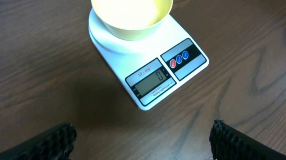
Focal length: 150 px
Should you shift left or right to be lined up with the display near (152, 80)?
right
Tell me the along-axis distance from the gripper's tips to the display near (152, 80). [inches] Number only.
5.6
